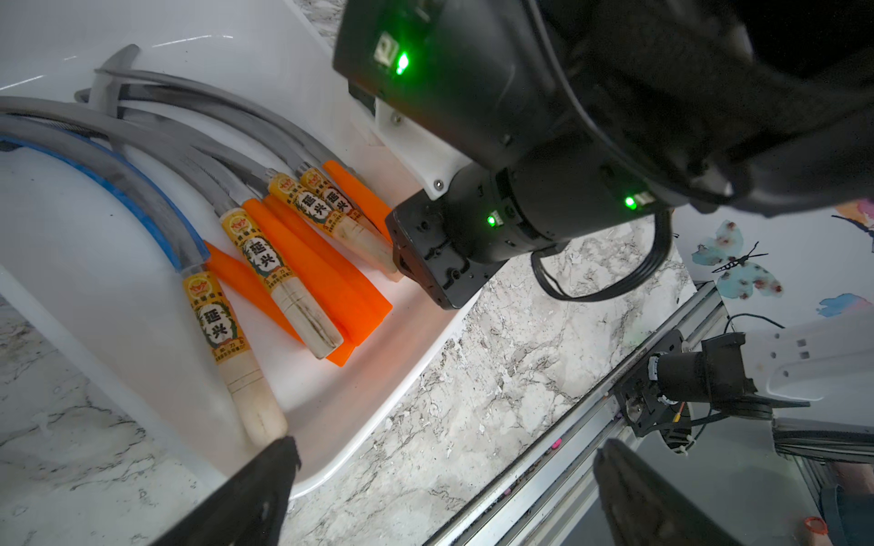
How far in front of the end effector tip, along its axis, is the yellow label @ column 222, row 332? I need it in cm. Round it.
Approx. 12 centimetres.
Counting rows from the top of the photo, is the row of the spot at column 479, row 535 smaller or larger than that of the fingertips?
The row number is larger for the spot at column 479, row 535.
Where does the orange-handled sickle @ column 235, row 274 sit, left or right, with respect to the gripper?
Left, no doubt.
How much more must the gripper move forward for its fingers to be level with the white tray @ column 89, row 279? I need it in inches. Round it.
The white tray @ column 89, row 279 is 5 inches ahead.
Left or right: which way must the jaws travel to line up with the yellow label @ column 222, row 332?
Left, as far as I can tell.
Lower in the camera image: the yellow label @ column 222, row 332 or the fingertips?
In the camera image, the fingertips appear lower than the yellow label @ column 222, row 332.
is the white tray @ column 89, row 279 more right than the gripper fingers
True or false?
False.
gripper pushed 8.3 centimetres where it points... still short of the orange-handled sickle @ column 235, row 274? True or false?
True.
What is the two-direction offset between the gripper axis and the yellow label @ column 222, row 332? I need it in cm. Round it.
Go 15 centimetres left and 4 centimetres down.
